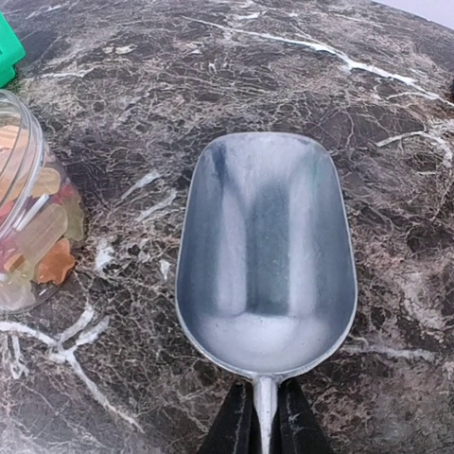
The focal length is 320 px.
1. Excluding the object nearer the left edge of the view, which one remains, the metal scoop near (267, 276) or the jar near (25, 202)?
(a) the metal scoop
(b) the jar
a
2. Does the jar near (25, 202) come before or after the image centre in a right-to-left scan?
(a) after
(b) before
a
